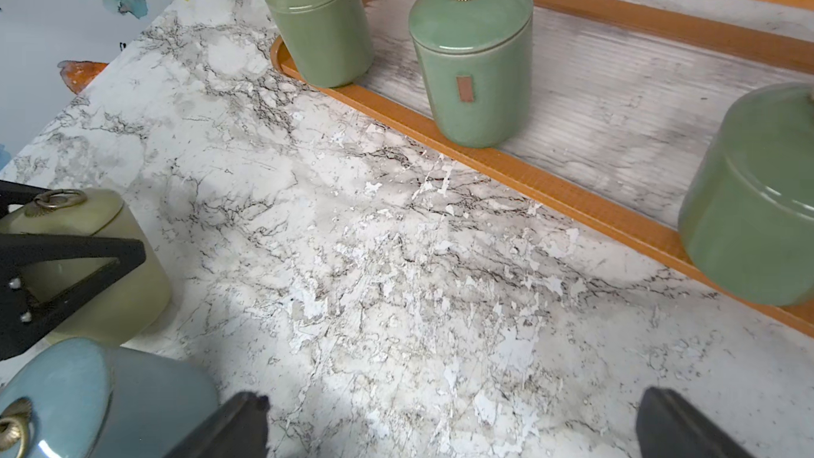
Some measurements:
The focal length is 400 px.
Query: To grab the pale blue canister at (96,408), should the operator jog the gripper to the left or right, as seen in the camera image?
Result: left
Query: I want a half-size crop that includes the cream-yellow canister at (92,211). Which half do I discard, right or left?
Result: right
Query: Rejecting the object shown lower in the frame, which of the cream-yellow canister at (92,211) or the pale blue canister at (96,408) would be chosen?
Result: the cream-yellow canister
